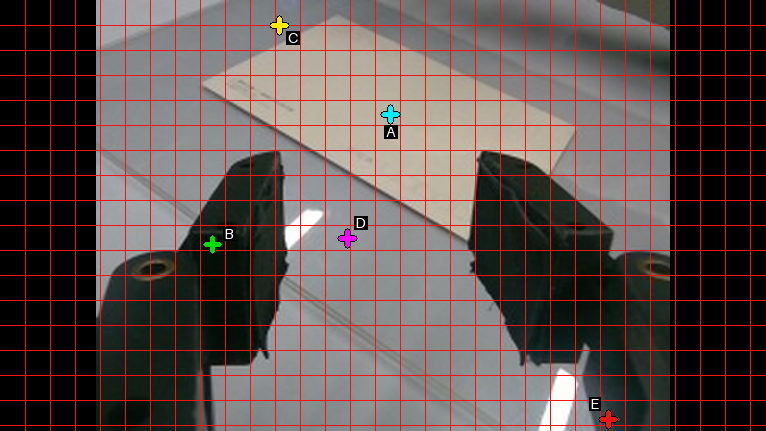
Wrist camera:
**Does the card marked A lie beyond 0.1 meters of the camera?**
Yep

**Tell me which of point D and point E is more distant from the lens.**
I think point D.

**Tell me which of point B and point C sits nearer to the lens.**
Point B, by the look of it.

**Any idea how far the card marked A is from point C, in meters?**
It's about 0.118 meters.

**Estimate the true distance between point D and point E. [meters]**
I'd say 0.140 meters.

